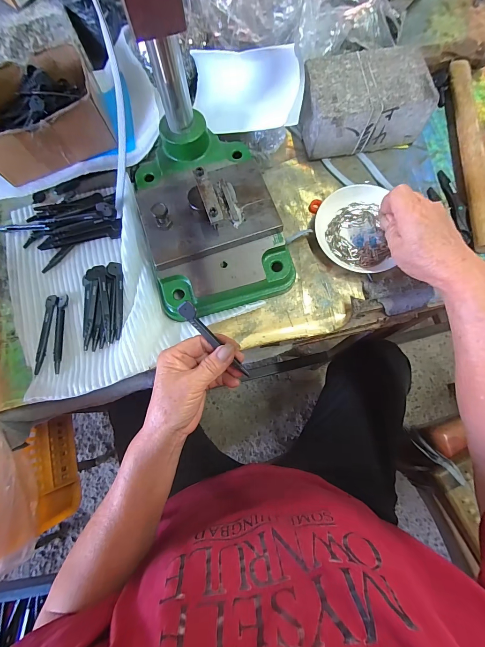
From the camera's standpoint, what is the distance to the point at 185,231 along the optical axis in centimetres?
33.7

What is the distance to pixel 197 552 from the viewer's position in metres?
0.241

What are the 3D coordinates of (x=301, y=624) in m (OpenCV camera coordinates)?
(0.037, 0.190, 0.177)

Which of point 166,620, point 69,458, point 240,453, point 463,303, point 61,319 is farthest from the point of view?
point 240,453

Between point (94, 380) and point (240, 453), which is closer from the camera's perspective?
point (94, 380)

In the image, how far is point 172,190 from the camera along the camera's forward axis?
35.3 centimetres

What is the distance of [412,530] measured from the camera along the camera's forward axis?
72.0 centimetres

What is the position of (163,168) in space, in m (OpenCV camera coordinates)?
(-0.100, -0.196, 0.387)

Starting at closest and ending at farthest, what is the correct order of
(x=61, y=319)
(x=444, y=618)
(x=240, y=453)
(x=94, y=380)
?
1. (x=444, y=618)
2. (x=94, y=380)
3. (x=61, y=319)
4. (x=240, y=453)

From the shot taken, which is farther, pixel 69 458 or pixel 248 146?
pixel 69 458

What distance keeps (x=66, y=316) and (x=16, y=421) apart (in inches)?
5.28

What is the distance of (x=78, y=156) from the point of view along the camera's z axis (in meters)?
0.407

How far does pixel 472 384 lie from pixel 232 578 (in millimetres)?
274

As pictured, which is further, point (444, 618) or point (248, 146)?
point (248, 146)

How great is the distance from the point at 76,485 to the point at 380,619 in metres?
0.525

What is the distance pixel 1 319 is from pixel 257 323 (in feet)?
1.024

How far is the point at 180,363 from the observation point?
11.25 inches

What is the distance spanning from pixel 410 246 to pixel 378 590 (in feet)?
0.940

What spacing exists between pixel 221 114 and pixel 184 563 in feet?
1.638

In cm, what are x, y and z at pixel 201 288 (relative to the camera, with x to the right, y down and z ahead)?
(-4.5, -3.8, 33.1)

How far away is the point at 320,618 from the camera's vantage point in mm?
179

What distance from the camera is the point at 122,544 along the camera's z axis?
10.07 inches

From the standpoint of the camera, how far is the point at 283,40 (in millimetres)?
371
